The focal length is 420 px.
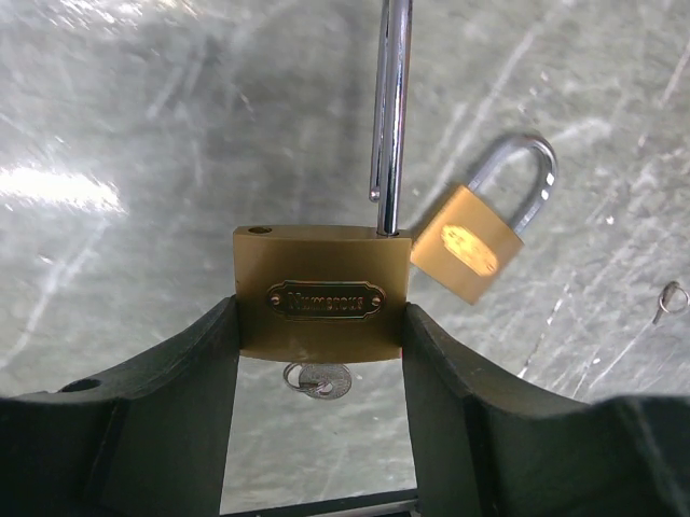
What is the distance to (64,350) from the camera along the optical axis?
200 millimetres

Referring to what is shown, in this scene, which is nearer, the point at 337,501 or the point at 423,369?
the point at 423,369

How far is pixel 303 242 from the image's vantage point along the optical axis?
0.127m

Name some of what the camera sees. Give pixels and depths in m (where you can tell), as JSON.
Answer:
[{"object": "ring", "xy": [668, 299]}, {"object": "small key", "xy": [318, 379], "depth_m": 0.167}, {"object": "brass padlock", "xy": [322, 292], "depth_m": 0.133}]

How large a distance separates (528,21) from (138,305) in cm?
24.1

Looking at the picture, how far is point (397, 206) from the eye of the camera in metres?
0.136

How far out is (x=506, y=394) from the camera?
0.073 meters

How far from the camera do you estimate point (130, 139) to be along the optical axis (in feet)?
0.564

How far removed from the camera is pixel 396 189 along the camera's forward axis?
0.135m

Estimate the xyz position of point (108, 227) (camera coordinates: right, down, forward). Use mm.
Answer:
(-103, -15, 183)

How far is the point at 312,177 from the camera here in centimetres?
20.6

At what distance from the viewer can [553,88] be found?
0.234 meters

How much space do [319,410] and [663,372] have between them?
37.3cm

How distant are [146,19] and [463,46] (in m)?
0.142

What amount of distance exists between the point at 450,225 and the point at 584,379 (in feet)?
0.824

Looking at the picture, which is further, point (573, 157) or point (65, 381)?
point (573, 157)

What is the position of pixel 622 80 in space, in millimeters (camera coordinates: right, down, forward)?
(166, -108, 249)

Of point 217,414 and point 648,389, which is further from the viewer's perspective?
point 648,389
